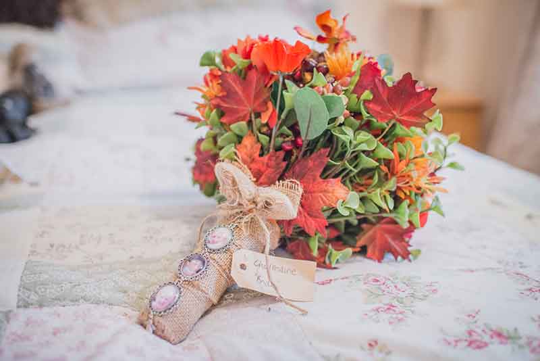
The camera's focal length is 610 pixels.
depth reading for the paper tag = 512 mm
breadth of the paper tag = 32 mm
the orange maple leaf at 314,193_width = 73 mm
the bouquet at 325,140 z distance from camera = 552 mm
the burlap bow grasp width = 96 mm
